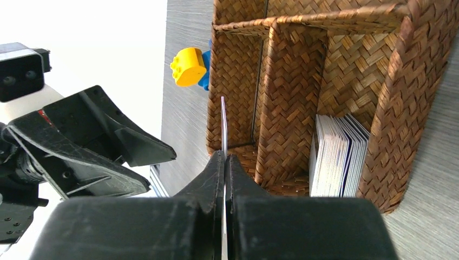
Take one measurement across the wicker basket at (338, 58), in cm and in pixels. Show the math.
Real size: about 20.4 cm
Opposite edges: (209, 95), (430, 106)
Apparent size = sqrt((430 - 209)^2 + (106 - 95)^2) = 221 px
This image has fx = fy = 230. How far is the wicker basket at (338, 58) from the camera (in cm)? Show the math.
Depth = focal length * real size / apparent size = 230 * 20.4 / 221 = 21.2 cm
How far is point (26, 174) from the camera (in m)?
0.27
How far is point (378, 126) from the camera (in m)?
0.13
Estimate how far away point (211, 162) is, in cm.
12.0
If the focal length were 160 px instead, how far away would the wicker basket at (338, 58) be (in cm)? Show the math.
Depth = focal length * real size / apparent size = 160 * 20.4 / 221 = 14.8 cm
